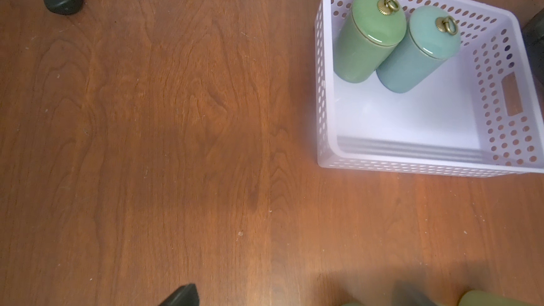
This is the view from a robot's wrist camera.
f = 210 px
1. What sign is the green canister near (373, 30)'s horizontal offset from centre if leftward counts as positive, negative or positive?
Negative
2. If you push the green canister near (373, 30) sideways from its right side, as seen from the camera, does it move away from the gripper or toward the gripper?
Toward the gripper
